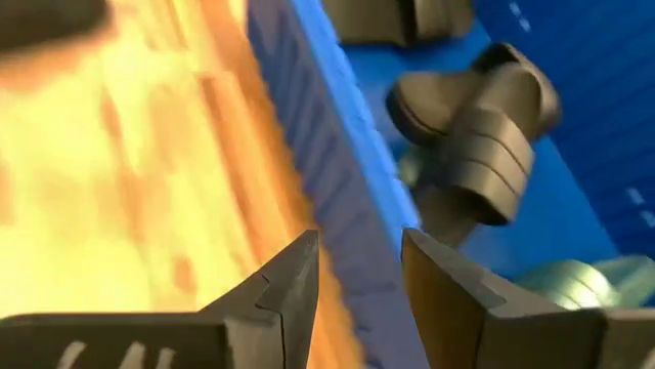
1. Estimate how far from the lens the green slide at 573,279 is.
~12.1 in.
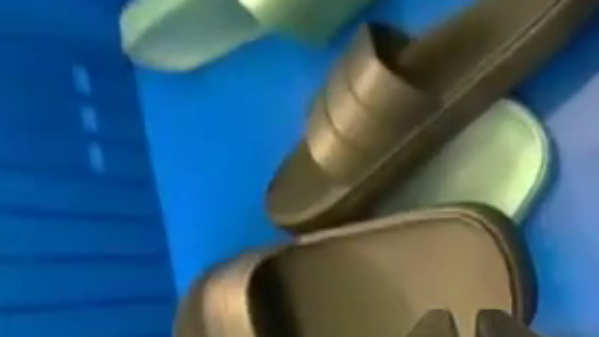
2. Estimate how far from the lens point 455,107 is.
~15.8 in.
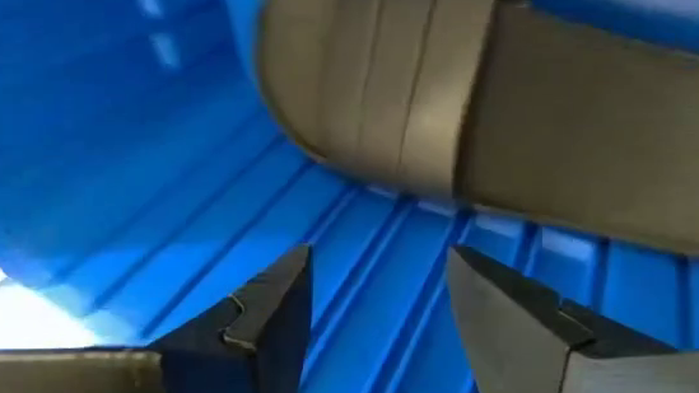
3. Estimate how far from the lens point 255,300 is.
~2.8 in.
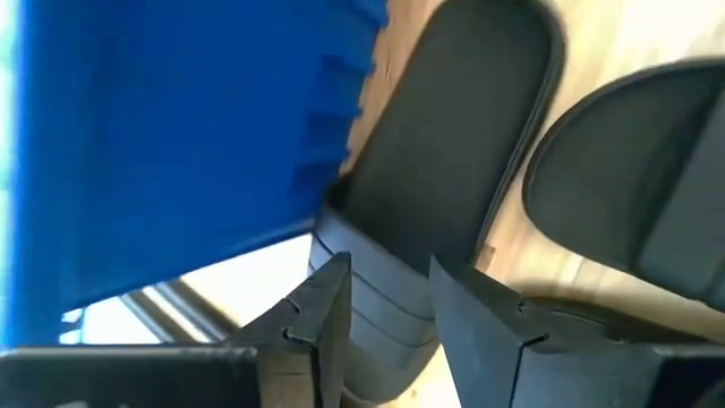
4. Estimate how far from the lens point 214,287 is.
~14.4 in.
